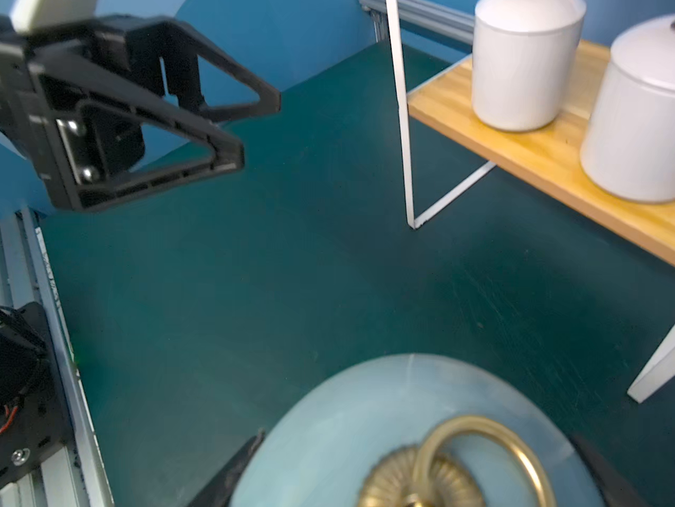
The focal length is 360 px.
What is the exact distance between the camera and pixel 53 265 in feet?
1.866

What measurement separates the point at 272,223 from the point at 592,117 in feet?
1.341

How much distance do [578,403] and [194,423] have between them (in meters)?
0.366

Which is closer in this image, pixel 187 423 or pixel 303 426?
pixel 303 426

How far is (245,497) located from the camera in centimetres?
7.2

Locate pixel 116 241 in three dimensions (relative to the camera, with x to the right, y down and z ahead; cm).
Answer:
(-30.7, -1.6, 57.4)

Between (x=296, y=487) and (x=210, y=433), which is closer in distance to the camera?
(x=296, y=487)

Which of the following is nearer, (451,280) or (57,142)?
(57,142)

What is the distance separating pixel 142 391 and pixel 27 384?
114 millimetres

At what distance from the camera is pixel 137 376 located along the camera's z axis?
42.4cm

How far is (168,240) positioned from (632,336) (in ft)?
1.930

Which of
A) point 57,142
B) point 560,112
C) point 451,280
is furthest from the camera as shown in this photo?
point 451,280

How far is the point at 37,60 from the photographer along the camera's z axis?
176mm

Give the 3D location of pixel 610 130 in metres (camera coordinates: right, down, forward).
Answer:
(0.172, -0.072, 0.199)

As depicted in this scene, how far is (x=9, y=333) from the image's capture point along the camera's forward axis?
460mm

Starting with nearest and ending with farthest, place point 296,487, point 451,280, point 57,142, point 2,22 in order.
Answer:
point 296,487 → point 57,142 → point 2,22 → point 451,280

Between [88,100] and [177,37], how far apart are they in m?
0.099

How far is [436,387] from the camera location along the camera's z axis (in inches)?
2.92

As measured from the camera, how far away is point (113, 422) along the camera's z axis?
0.397 m

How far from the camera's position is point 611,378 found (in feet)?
0.964

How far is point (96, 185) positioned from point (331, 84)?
2.069 ft

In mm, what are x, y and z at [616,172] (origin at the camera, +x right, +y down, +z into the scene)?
(185, -50, 207)

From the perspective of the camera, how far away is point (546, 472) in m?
0.061
